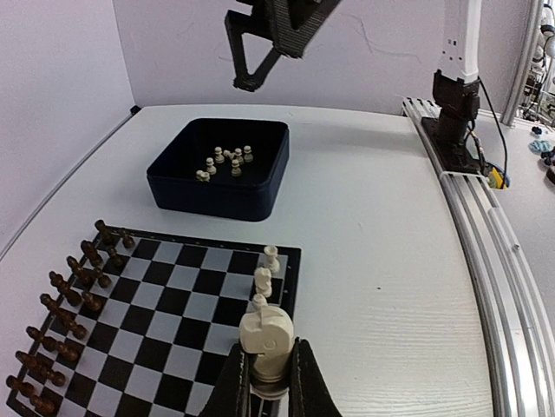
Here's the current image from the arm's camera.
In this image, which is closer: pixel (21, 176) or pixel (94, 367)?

pixel (94, 367)

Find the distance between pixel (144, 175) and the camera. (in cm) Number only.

49.6

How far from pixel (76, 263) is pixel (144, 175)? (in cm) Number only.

23.8

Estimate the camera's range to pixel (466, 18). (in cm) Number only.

31.9

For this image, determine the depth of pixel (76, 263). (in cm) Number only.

29.0

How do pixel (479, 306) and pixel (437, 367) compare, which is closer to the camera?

pixel (437, 367)

